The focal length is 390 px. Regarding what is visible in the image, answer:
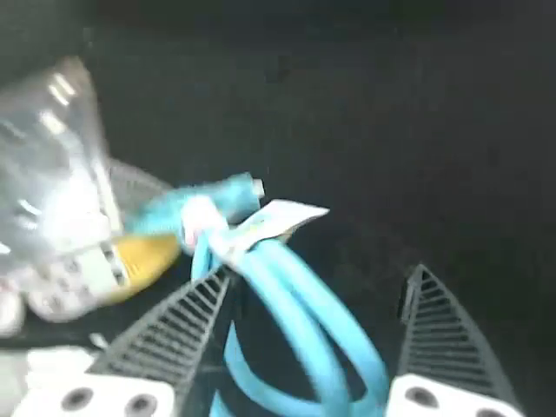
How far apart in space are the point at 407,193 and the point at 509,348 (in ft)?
0.436

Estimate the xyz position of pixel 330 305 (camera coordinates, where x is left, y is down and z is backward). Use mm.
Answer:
(-17, 30, -117)

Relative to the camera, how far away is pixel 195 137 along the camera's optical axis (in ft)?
1.200

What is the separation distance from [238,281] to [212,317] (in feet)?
0.072

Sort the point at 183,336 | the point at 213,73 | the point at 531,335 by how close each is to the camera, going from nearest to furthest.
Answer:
the point at 183,336, the point at 531,335, the point at 213,73

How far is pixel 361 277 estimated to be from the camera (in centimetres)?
30.8

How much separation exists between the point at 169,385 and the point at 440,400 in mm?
54

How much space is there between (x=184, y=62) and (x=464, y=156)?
0.906 ft

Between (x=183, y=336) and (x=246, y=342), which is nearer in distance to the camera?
(x=183, y=336)

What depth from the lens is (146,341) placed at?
0.094 m

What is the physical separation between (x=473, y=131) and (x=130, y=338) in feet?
1.075

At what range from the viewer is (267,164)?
348 millimetres

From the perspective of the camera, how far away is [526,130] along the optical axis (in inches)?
12.93

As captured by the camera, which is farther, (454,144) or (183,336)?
(454,144)

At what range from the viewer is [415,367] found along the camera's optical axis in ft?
0.281

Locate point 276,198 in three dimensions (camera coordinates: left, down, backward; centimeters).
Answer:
(-0.3, -0.5, -33.6)

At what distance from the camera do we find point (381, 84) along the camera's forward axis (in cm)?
35.9

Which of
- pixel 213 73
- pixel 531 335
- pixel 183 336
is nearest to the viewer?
pixel 183 336

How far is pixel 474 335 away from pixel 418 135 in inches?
10.68

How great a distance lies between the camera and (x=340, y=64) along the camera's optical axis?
14.62 inches

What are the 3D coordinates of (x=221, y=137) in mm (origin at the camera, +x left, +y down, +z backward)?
(48, -61, -362)

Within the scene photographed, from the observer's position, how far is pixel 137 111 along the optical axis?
0.383m
